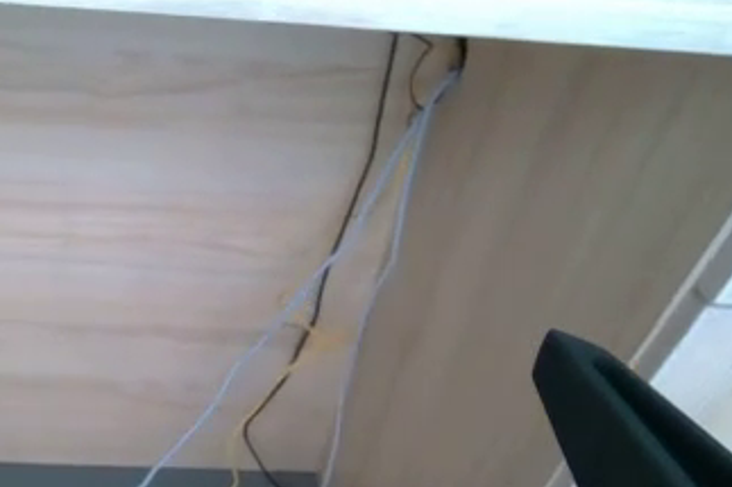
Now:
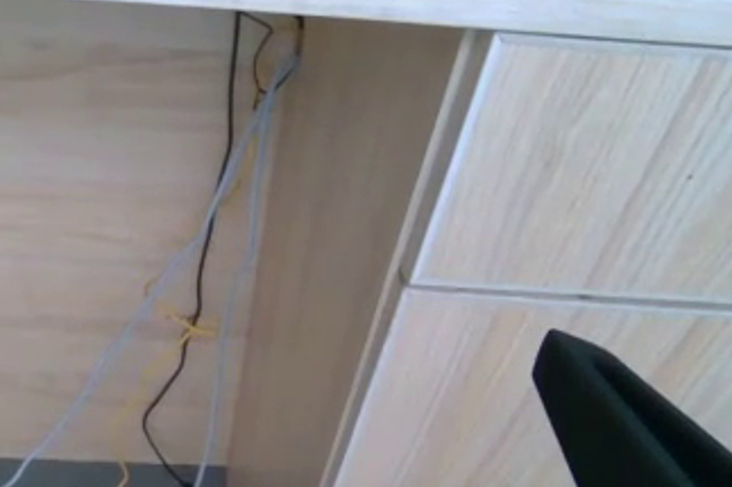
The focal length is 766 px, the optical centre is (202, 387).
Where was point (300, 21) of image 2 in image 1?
[463, 41]
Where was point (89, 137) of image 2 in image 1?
[231, 150]
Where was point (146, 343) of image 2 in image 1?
[257, 351]
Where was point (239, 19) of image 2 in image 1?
[397, 37]
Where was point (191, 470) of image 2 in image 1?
[293, 476]
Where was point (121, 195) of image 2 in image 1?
[254, 207]
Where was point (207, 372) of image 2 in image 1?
[313, 379]
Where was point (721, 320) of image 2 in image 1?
out of view
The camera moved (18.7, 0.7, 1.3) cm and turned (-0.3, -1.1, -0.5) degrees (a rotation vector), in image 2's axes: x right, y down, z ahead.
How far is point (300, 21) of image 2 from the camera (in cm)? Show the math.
Match in image 1: (463, 41)
Lens distortion: small
With the camera's turn undone = (463, 41) rotated by (0.3, 1.1, 0.5) degrees = (483, 36)
Disparity in x = 483 − 300 = 183 px
Pixels from centre = 483 − 202 = 281 px
Depth = (focal length × move right − pixels from centre × move ahead) ÷ disparity = (766 × 18.7 − 281 × 1.3) ÷ 183 = (14324.2 − 365.3) ÷ 183 = 13958.9 ÷ 183 = 76.3 cm
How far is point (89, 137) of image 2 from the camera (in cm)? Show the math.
Match in image 1: (231, 150)
Lens distortion: small
With the camera's turn undone = (231, 150) rotated by (0.3, 1.1, 0.5) degrees = (248, 146)
Disparity in x = 248 − 89 = 159 px
Pixels from centre = 248 − 202 = 46 px
Depth = (focal length × move right − pixels from centre × move ahead) ÷ disparity = (766 × 18.7 − 46 × 1.3) ÷ 159 = (14324.2 − 59.8) ÷ 159 = 14264.4 ÷ 159 = 89.7 cm
